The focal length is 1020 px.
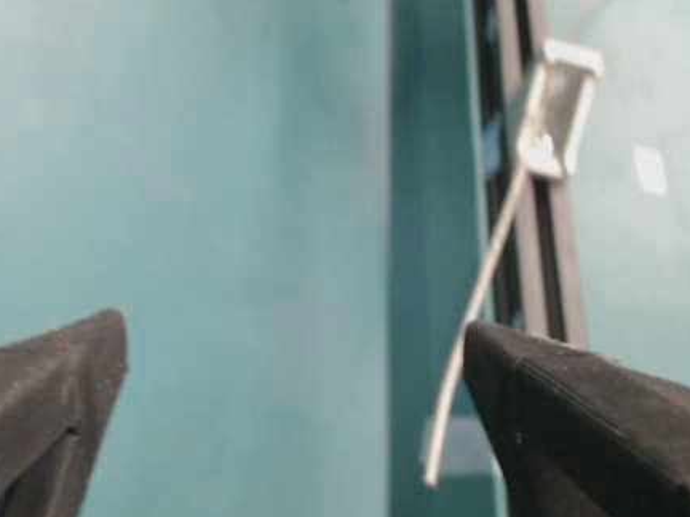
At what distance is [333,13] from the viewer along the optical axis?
1.287ft

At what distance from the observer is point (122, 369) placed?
164 millimetres

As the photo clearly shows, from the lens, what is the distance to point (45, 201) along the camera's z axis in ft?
0.99

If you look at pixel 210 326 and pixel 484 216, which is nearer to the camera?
pixel 210 326

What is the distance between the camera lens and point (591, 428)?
12.2cm

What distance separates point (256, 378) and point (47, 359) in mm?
164

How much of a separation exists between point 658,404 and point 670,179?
30.0cm

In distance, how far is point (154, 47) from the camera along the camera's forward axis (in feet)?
1.16

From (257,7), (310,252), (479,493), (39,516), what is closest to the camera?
(39,516)

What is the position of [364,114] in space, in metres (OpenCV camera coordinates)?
(0.007, -0.052, 0.367)

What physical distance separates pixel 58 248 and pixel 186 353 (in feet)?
0.16

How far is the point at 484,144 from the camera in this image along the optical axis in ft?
1.13

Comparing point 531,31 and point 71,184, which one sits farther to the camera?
point 531,31

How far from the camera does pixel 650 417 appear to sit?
112mm

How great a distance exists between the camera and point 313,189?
13.35 inches

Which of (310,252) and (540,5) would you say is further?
(540,5)

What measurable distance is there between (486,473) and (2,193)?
0.543 ft

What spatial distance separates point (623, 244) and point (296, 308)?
131mm

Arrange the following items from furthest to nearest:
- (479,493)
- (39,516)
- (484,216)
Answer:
(484,216), (479,493), (39,516)

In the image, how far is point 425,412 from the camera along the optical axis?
30.3cm

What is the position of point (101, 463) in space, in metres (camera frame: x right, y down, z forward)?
(-0.064, 0.054, 0.263)

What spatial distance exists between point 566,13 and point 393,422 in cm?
22.2

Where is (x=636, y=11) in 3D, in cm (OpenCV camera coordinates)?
(12.7, -10.8, 45.6)
